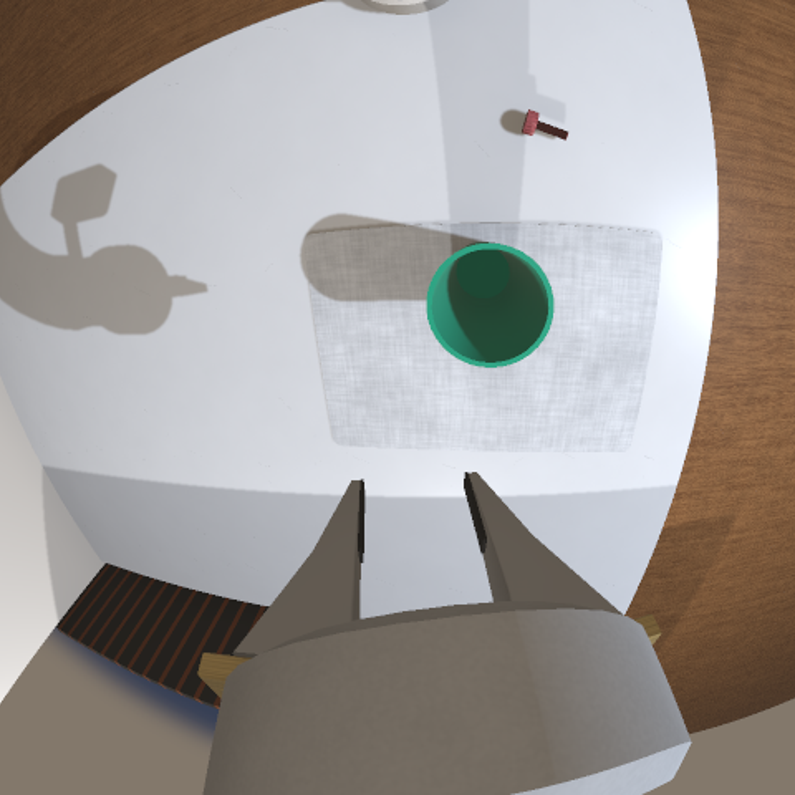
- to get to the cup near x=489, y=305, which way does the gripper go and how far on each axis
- Right 7.3 cm; up 0.5 cm; forward 18.9 cm
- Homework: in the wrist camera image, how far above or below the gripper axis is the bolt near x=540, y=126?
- Up 14.2 cm
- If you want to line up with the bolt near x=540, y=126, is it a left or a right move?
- Right
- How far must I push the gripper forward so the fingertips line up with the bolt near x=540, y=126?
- 19.2 cm
